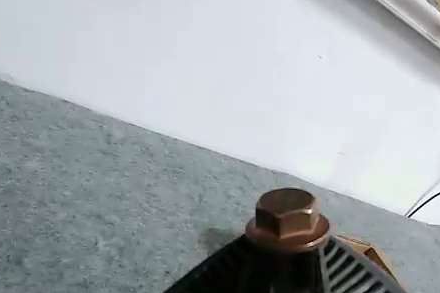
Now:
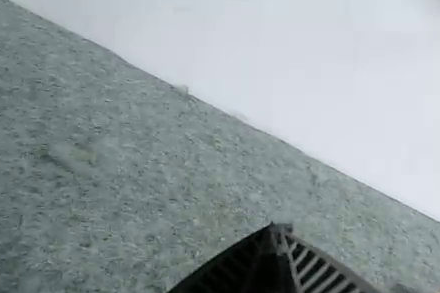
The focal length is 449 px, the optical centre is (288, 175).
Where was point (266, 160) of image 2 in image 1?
[44, 123]
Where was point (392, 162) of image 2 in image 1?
[194, 110]
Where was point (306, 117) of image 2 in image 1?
[88, 71]
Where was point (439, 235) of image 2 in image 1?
[251, 176]
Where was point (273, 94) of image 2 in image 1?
[41, 47]
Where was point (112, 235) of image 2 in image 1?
out of view
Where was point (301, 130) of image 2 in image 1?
[86, 86]
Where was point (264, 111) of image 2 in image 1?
[34, 68]
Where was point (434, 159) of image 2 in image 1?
[235, 103]
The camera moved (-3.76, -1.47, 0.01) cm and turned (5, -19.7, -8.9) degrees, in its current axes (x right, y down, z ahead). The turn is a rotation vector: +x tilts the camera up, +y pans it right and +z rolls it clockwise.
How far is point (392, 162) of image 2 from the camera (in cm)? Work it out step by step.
In image 1: (194, 110)
Lens distortion: small
With the camera's turn undone = (194, 110) rotated by (-5, 19.7, 8.9) degrees = (358, 149)
Disparity in x = 358 - 392 = -34 px
Pixels from centre = 358 - 288 = 70 px
Depth = (focal length * move right - pixels from centre * move ahead) / disparity = (449 * (-3.76) - 70 * 0.01) / (-34) = (-1688.24 - 0.7) / (-34) = -1688.94 / (-34) = 49.7 cm
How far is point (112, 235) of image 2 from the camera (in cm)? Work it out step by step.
In image 1: out of view, so can't triangulate
Depth ~ 27.2 cm
